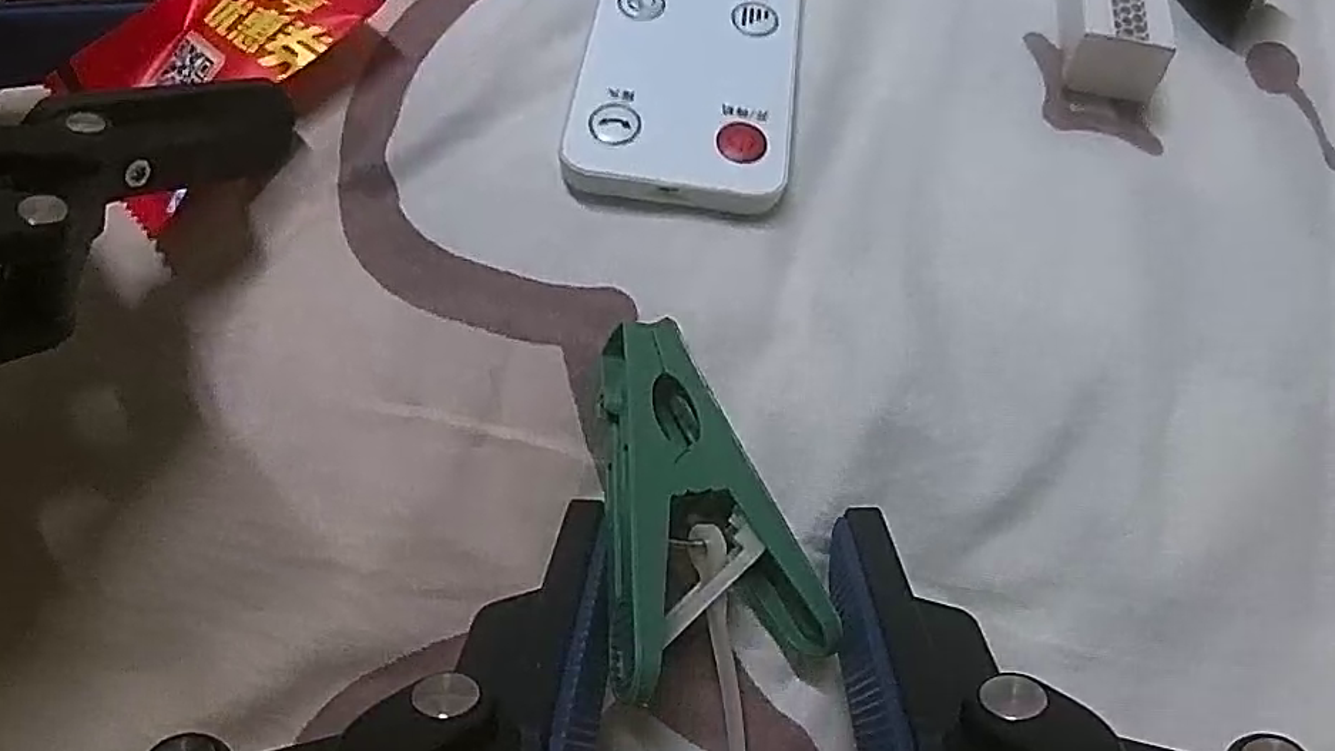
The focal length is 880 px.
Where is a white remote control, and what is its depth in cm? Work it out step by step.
Position in the image: (684, 97)
Edge pixels: (593, 26), (797, 54)
Apparent span = √((797 - 593)² + (54 - 26)²) = 206 px
Physical span ≈ 3.8 cm
Distance = focal length · physical span / apparent span = 880 · 3.8 / 206 = 16.2 cm
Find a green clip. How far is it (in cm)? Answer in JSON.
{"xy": [676, 470], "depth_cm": 10.9}
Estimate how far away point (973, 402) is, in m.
0.137
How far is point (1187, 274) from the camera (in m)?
0.147
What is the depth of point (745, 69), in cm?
15.5
